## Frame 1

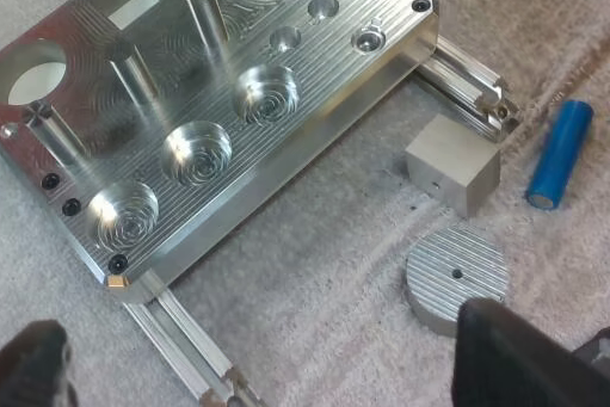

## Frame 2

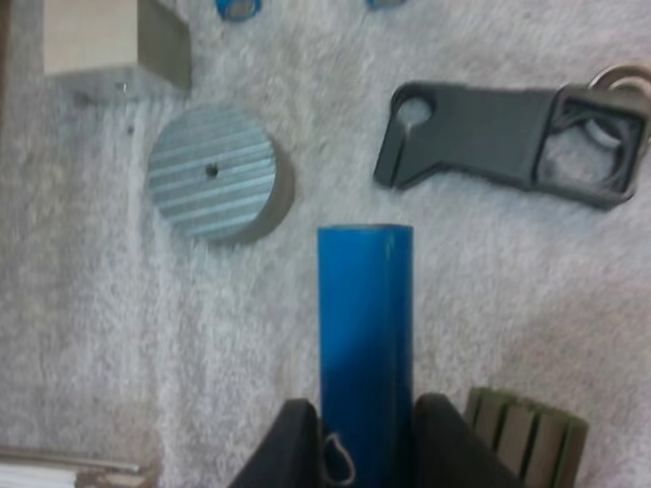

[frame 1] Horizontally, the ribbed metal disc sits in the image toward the right.
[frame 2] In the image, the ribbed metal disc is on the left.
